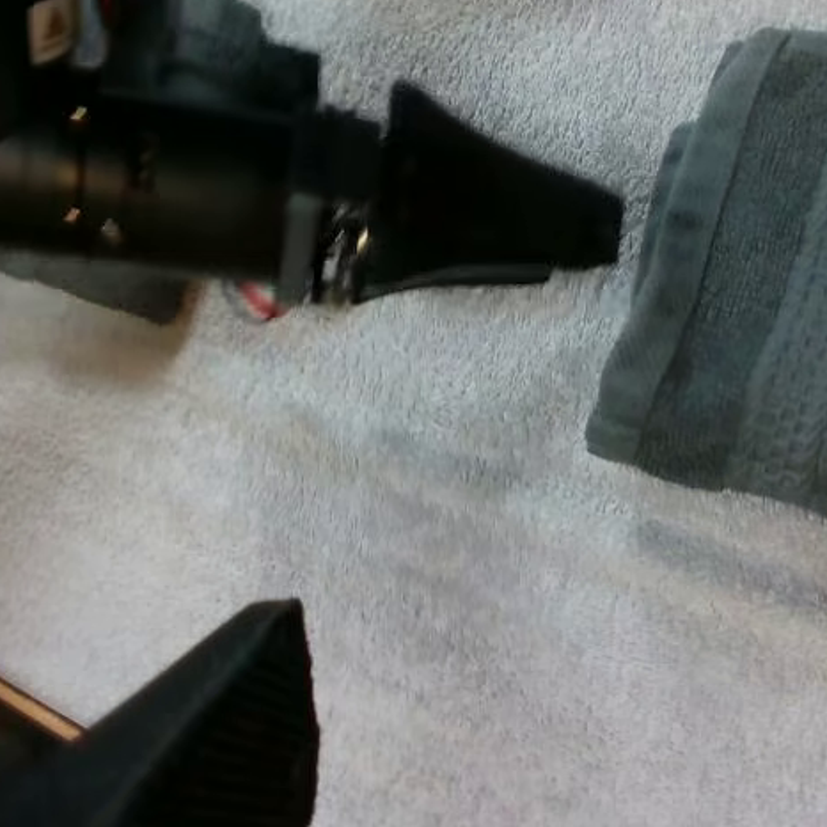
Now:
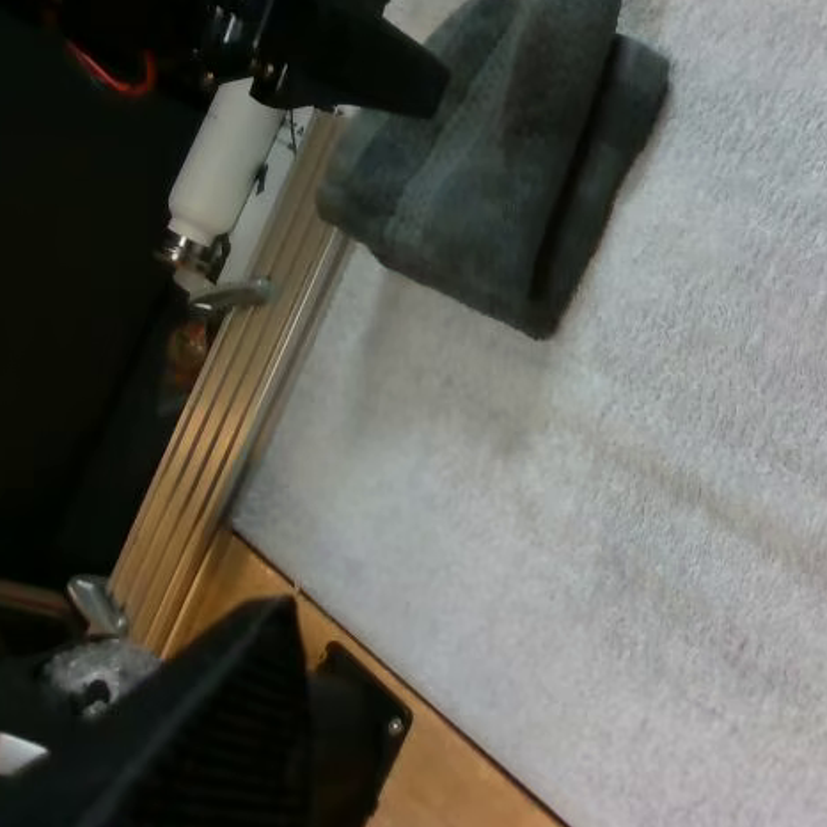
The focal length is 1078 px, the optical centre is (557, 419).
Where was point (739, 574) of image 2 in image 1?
[405, 539]
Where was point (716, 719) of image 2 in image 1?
[399, 691]
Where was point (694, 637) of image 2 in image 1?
[369, 612]
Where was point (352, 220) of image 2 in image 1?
out of view
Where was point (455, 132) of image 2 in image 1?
hidden
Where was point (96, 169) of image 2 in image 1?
out of view
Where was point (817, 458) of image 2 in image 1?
[465, 410]
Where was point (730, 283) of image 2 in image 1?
hidden
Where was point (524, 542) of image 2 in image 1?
[179, 545]
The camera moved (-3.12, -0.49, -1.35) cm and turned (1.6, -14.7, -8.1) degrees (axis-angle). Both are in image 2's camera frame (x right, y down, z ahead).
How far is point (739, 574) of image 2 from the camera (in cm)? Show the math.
Same point in image 1: (405, 539)
Lens distortion: small
Corrected for the turn = (405, 539) rotated by (-1.6, 14.7, 8.1) degrees = (665, 566)
Parallax in x = 665 − 739 = -74 px
Pixels from centre = 665 − 557 = 108 px
Depth = (focal length × move right − pixels from centre × move ahead) / parallax = (1078 × (-3.12) − 108 × (-1.35)) / (-74) = (-3363.36 − (-145.8)) / (-74) = -3217.56 / (-74) = 43.5 cm
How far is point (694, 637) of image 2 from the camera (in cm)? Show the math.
Same point in image 1: (369, 612)
Lens distortion: small
Corrected for the turn = (369, 612) rotated by (-1.6, 14.7, 8.1) degrees = (619, 632)
Parallax in x = 619 − 694 = -75 px
Pixels from centre = 619 − 557 = 62 px
Depth = (focal length × move right − pixels from centre × move ahead) / parallax = (1078 × (-3.12) − 62 × (-1.35)) / (-75) = (-3363.36 − (-83.7)) / (-75) = -3279.66 / (-75) = 43.7 cm
